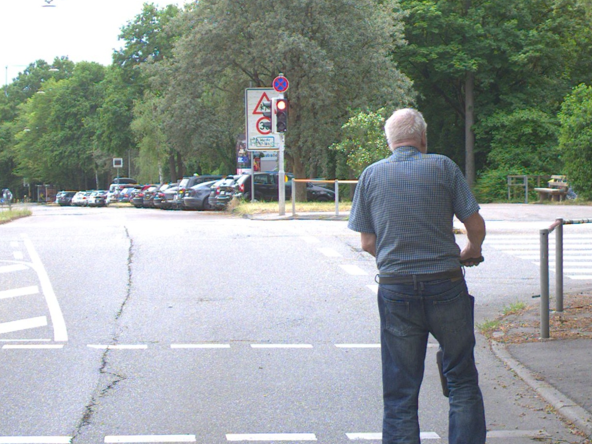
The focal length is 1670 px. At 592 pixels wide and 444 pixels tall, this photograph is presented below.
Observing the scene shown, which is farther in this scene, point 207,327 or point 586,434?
point 207,327

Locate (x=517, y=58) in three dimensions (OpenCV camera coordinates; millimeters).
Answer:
(8155, -5988, 61404)

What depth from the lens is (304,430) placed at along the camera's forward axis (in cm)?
997

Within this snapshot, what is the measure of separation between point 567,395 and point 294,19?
132 ft

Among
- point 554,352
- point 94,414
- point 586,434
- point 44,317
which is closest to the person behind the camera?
point 586,434

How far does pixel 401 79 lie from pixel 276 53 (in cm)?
395

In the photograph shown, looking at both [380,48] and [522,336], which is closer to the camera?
[522,336]

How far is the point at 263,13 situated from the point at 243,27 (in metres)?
0.74

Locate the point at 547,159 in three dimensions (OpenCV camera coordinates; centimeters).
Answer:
(899, -223, 5950)

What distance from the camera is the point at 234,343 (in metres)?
14.8

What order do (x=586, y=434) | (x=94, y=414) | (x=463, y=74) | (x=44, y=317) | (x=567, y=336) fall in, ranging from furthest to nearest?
(x=463, y=74), (x=44, y=317), (x=567, y=336), (x=94, y=414), (x=586, y=434)

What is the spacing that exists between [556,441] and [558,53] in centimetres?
5199

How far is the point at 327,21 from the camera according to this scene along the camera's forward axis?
51056mm

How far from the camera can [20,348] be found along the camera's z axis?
14216mm

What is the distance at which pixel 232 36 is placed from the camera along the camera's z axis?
175ft

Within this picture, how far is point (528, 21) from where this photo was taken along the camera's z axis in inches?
2381

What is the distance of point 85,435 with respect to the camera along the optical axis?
9759mm

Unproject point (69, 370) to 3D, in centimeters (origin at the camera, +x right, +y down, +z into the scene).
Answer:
(-172, 112, 1281)

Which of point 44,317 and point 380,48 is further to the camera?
point 380,48

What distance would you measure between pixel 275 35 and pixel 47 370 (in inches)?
1745

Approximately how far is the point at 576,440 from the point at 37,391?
410 centimetres

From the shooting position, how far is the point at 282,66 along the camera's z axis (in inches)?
2040

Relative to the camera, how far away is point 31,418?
10.3 metres
